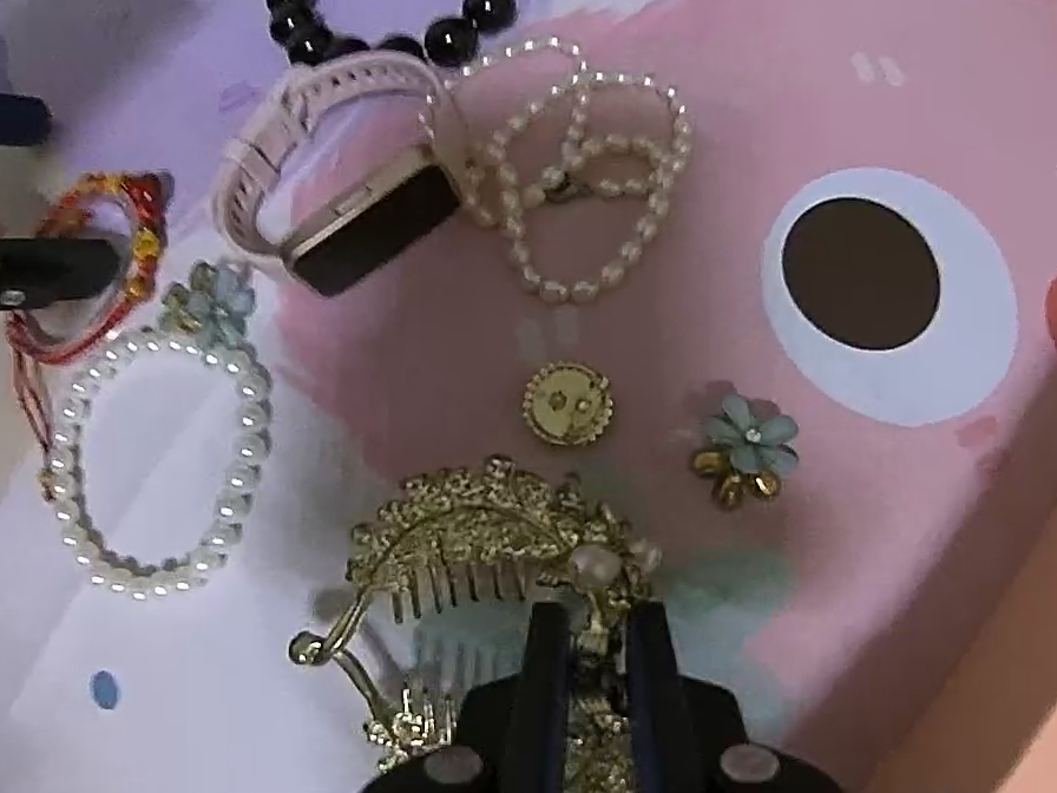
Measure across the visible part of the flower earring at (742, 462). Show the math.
Physical size ≈ 2.1 cm
Opposite edges: (725, 507), (760, 417)
Size in the image = sqrt((760 - 725)^2 + (507 - 417)^2) = 97 px
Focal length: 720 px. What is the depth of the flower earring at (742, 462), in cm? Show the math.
Distance from the camera = focal length * physical size / size in the image = 720 * 2.1 / 97 = 15.6 cm
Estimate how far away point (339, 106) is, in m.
0.184
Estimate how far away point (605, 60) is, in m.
0.182
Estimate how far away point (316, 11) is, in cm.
19.3
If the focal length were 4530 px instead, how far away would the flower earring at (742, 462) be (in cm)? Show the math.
Distance from the camera = focal length * physical size / size in the image = 4530 * 2.1 / 97 = 98.1 cm
